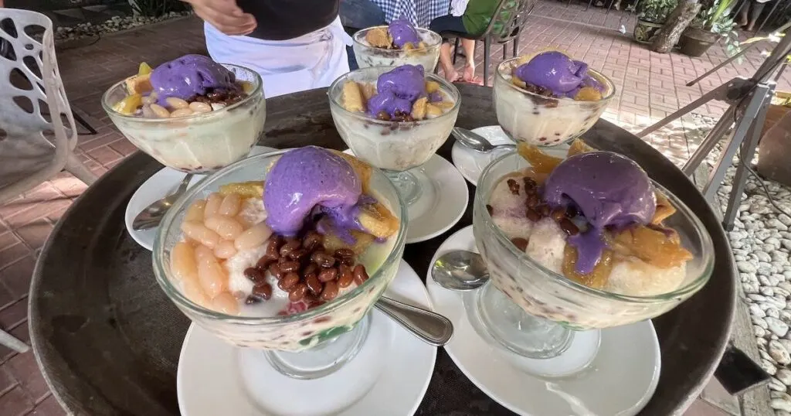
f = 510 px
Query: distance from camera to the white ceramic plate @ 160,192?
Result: 37.2 cm
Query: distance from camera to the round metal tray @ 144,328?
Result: 28.2 cm
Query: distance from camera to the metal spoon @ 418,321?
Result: 26.3 cm
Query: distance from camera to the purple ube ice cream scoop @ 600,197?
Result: 25.1 cm
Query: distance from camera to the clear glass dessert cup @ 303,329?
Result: 22.2 cm
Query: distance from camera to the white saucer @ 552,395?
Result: 24.9 cm
